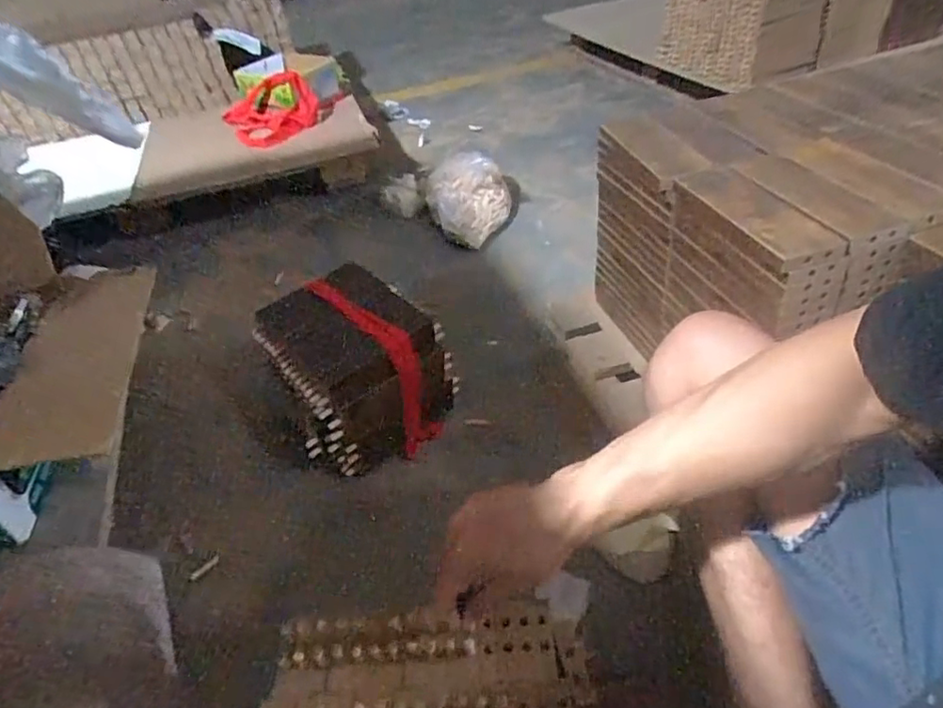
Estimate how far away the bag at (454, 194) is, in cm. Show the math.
Endpoints: (380, 198), (513, 198)
Physical size ≈ 32.8 cm
Size in pixels = 513 - 380 = 133 px
Focal length ≈ 600 px
Depth = focal length * physical size / size in pixels = 600 * 32.8 / 133 = 148.0 cm
